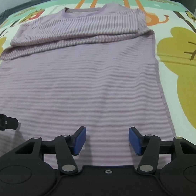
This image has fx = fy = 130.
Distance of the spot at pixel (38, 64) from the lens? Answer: 27.3 centimeters
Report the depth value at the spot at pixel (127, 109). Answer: 19.6 centimeters
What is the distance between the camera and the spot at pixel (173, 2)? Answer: 53.0 centimeters
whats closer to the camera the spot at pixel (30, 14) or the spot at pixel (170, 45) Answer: the spot at pixel (170, 45)
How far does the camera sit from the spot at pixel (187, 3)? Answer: 141.9 centimeters
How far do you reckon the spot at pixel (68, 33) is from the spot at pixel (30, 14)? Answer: 48.8 centimeters
